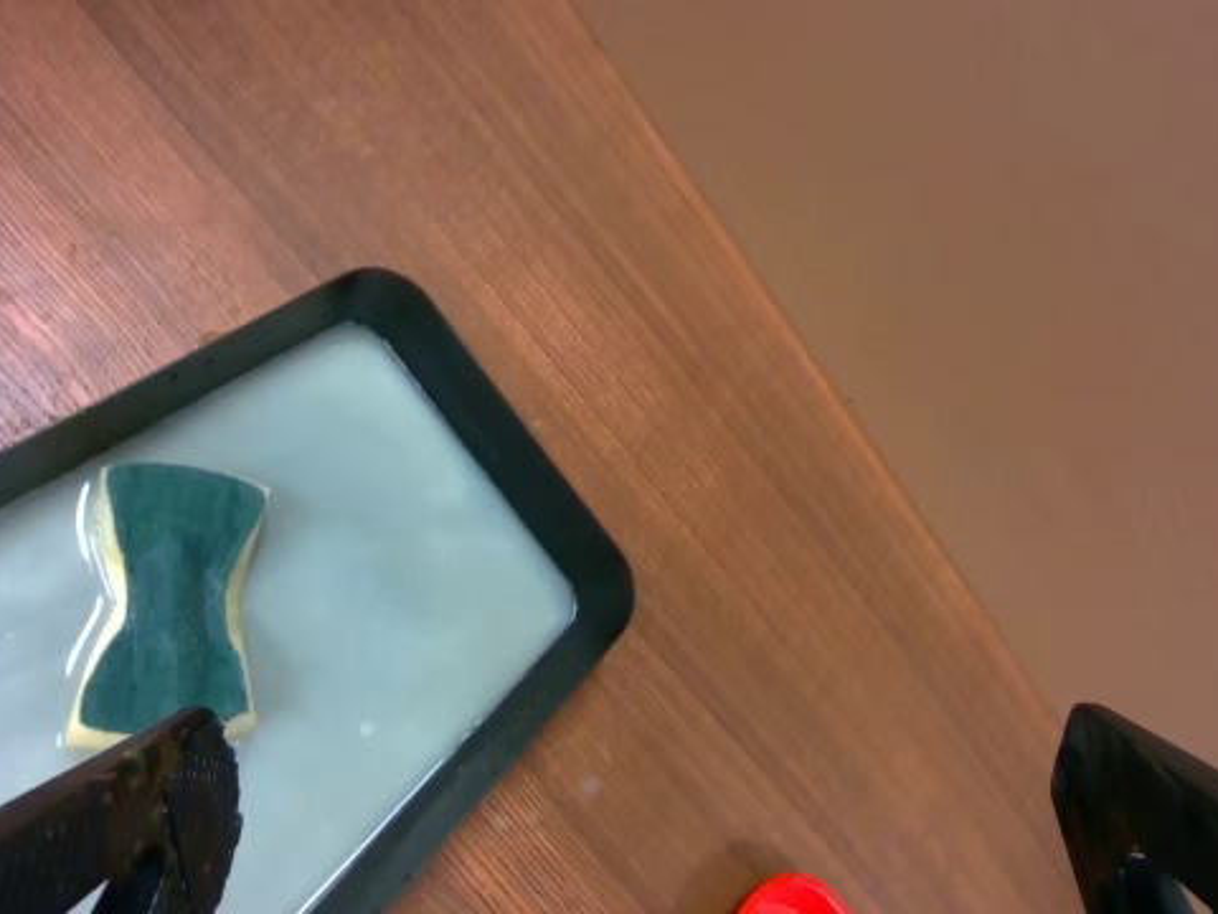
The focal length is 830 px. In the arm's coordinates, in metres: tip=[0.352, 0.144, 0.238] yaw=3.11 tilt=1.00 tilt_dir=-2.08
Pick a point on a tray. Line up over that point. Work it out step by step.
Tray: at (450, 547)
Where the gripper would land: (217, 775)
Offset right in the image ≈ 0.075 m
Offset up in the image ≈ 0.095 m
Image right, in the arm's axes = (cos(yaw), sin(yaw)) = (cos(3.11), sin(3.11)) = (-1.000, 0.032)
Image up, in the arm's axes = (-sin(yaw), cos(yaw)) = (-0.032, -1.000)
Move = offset right * image right + offset up * image up = 0.075 * (-1.000, 0.032) + 0.095 * (-0.032, -1.000) = (-0.078, -0.093) m
Target = tip + move = (0.352, 0.144) + (-0.078, -0.093) = (0.274, 0.051) m
Distance to move = sqrt((-0.078)^2 + (-0.093)^2) = 0.121 m
Lined up already (within 0.02 m)? 0.121 >= 0.02, so no
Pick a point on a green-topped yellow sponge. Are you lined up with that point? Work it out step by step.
Green-topped yellow sponge: at (173, 531)
Where the gripper would land: (217, 775)
Offset right in the image ≈ -0.032 m
Offset up in the image ≈ 0.074 m
Image right, in the arm's axes = (cos(yaw), sin(yaw)) = (cos(3.11), sin(3.11)) = (-1.000, 0.032)
Image up, in the arm's axes = (-sin(yaw), cos(yaw)) = (-0.032, -1.000)
Move = offset right * image right + offset up * image up = -0.032 * (-1.000, 0.032) + 0.074 * (-0.032, -1.000) = (0.030, -0.075) m
Target = tip + move = (0.352, 0.144) + (0.030, -0.075) = (0.382, 0.069) m
Distance to move = sqrt(0.030^2 + (-0.075)^2) = 0.081 m
Lined up (within 0.02 m)? 0.081 >= 0.02, so no
